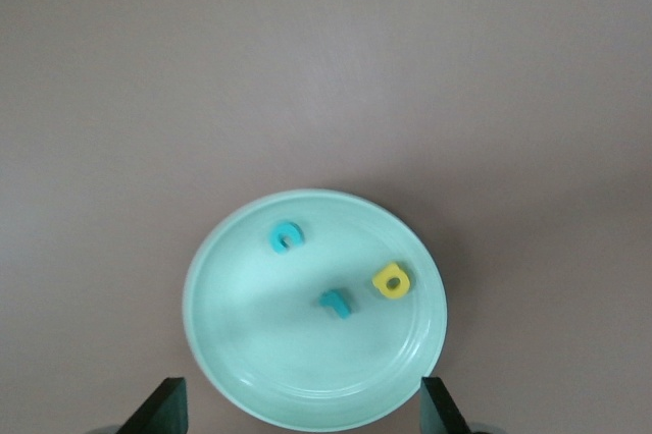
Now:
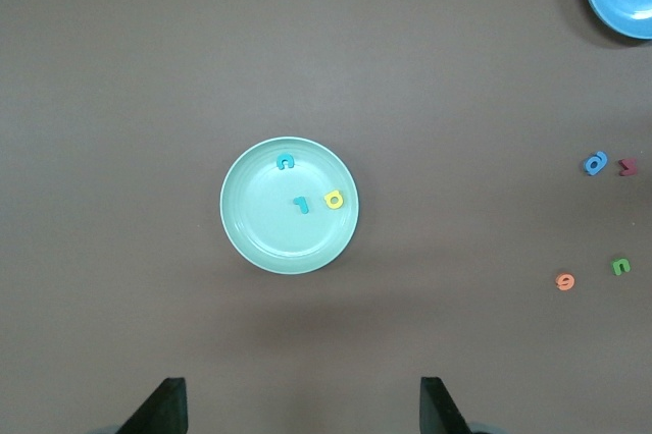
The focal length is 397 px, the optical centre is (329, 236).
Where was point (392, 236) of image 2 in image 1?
[513, 314]
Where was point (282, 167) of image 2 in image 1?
[283, 249]
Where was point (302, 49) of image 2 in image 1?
[259, 19]
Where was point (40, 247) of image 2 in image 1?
out of view
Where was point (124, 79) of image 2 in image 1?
out of view
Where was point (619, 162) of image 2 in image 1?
out of view
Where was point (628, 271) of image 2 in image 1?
out of view
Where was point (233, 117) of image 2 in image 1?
[172, 183]
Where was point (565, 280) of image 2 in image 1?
out of view
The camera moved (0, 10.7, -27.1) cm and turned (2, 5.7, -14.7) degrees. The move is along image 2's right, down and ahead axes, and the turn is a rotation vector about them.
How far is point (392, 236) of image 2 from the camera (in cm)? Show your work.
Same point in image 1: (513, 314)
Lens distortion: small
Without the rotation = (513, 314) rotated by (-2, -5.7, 14.7) degrees = (442, 363)
Parallax in y = 363 - 236 = 127 px
Pixels from centre = 363 - 236 = 127 px
Depth = (focal length * move down - pixels from centre * move ahead) / parallax = (397 * 10.7 - 127 * (-27.1)) / 127 = (4247.9 - (-3441.7)) / 127 = 7689.6 / 127 = 60.5 cm
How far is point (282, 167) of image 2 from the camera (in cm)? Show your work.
Same point in image 1: (283, 249)
Lens distortion: small
Without the rotation = (283, 249) rotated by (-2, -5.7, 14.7) degrees = (239, 246)
Parallax in y = 246 - 167 = 79 px
Pixels from centre = 246 - 236 = 10 px
Depth = (focal length * move down - pixels from centre * move ahead) / parallax = (397 * 10.7 - 10 * (-27.1)) / 79 = (4247.9 - (-271)) / 79 = 4518.9 / 79 = 57.2 cm
